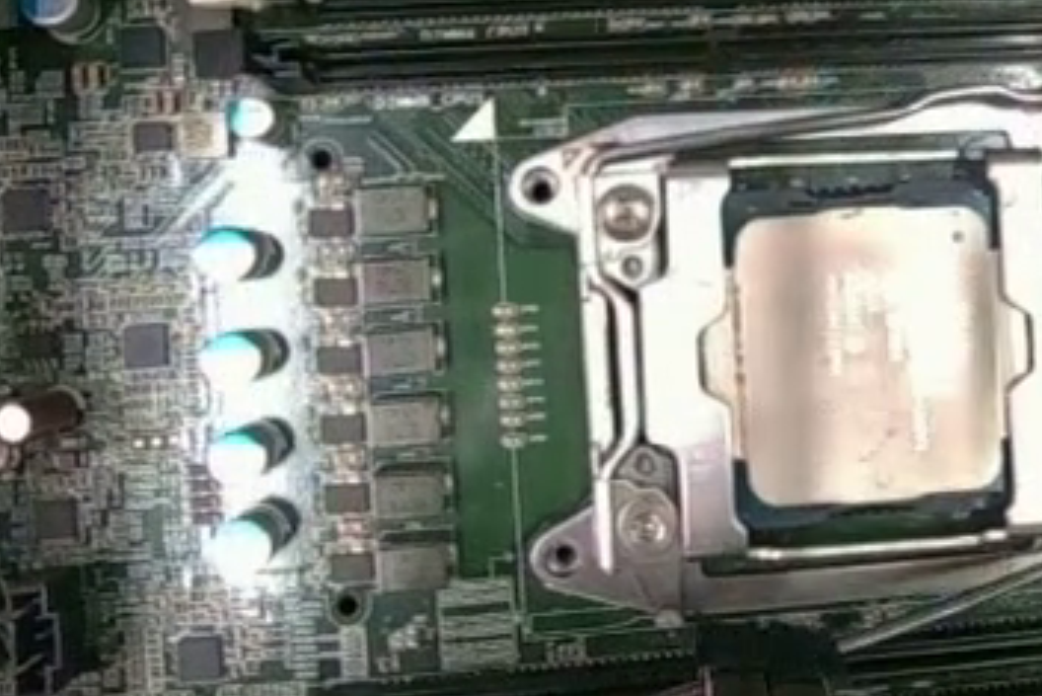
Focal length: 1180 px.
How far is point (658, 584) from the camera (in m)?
0.178
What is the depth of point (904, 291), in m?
0.177
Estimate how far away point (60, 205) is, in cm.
17.3
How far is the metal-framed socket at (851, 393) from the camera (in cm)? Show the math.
True span ≈ 7.7 cm
Edge pixels: (824, 110), (872, 602)
Apparent span = √((872 − 824)² + (602 − 110)²) = 494 px
Depth = focal length × true span ÷ apparent span = 1180 × 7.7 ÷ 494 = 18.4 cm
